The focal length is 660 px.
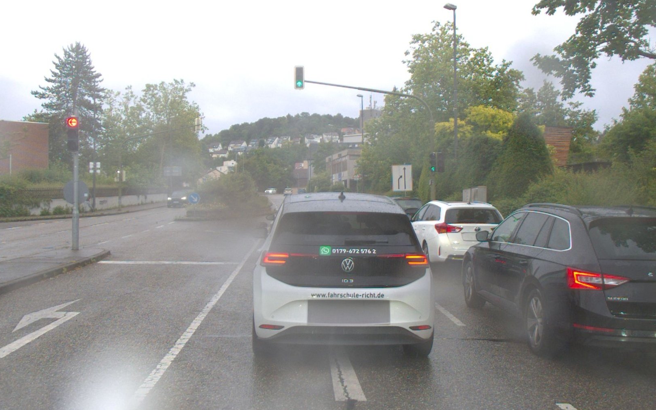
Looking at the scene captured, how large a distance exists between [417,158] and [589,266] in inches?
1507

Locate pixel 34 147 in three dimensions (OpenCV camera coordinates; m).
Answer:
(-34.80, -6.50, 77.27)

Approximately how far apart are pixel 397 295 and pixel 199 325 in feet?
9.70

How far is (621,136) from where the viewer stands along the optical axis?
2401 centimetres

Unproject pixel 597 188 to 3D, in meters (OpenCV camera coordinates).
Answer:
(8.23, -0.46, 20.18)

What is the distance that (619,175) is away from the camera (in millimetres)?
21645

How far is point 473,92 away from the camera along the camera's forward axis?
176ft

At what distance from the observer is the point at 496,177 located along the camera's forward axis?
27286 millimetres

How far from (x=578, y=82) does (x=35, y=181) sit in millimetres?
45897

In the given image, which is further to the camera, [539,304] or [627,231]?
[539,304]

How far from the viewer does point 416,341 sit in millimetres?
5850

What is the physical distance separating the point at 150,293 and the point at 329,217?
5.32 m

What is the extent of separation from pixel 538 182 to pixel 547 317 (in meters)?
16.3

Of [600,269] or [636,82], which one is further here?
[636,82]

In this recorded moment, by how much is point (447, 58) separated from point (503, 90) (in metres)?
6.29

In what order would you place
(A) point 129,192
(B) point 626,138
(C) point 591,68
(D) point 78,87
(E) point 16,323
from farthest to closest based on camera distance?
(D) point 78,87 → (A) point 129,192 → (B) point 626,138 → (C) point 591,68 → (E) point 16,323

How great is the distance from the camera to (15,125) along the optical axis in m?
76.2

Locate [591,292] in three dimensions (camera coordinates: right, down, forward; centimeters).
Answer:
(232, 73, 585)

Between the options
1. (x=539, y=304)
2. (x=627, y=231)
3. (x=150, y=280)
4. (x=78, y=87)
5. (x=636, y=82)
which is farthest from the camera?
(x=78, y=87)

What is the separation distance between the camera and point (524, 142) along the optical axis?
26084 mm

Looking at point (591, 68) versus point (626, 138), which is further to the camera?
point (626, 138)

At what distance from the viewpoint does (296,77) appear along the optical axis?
29096 millimetres

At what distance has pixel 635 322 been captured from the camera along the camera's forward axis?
567 centimetres
